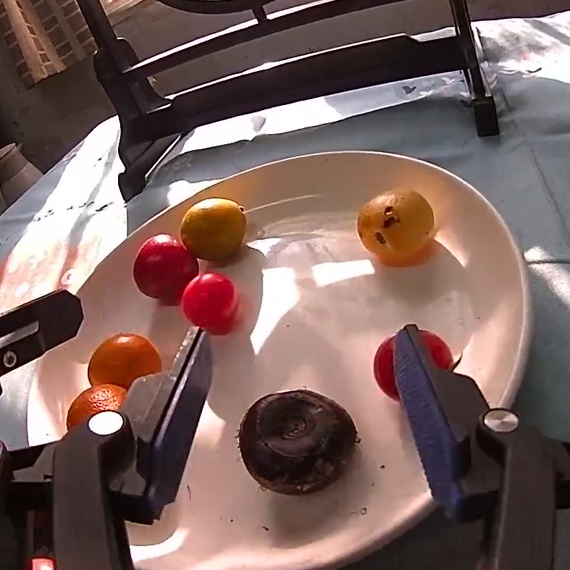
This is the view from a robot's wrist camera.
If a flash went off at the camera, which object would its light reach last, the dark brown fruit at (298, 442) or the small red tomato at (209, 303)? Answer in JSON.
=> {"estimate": "the small red tomato"}
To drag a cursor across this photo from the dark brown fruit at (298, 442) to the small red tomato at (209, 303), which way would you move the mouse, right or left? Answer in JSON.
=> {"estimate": "left"}
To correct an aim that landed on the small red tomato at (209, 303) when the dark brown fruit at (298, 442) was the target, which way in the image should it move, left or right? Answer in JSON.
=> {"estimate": "right"}
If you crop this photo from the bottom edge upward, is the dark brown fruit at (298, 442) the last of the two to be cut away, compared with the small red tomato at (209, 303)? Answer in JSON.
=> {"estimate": "no"}
